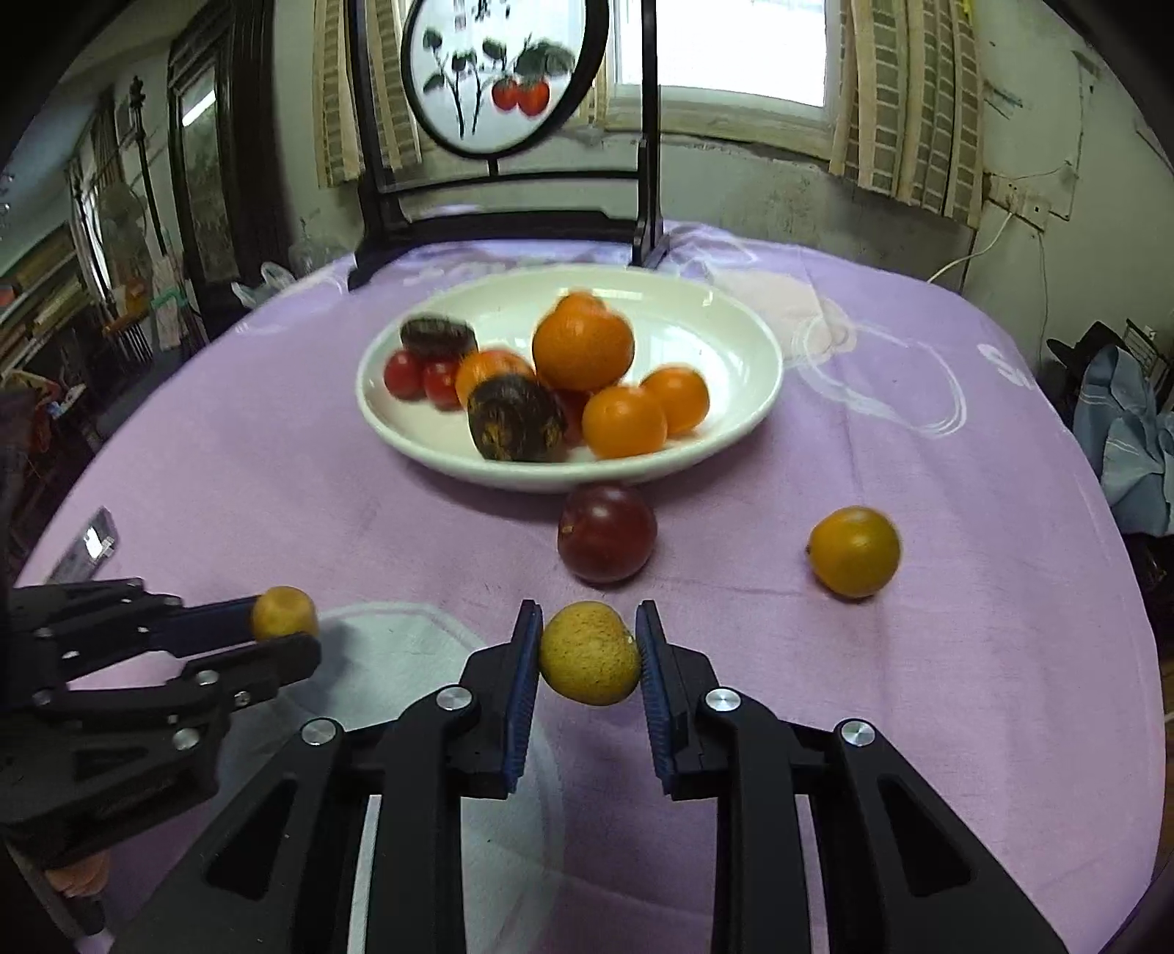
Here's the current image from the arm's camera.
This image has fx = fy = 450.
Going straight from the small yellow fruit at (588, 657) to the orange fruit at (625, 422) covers 11 cm.
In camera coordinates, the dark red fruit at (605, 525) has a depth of 16 cm.
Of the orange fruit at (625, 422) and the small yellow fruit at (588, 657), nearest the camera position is the small yellow fruit.
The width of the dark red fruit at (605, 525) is 4 cm.
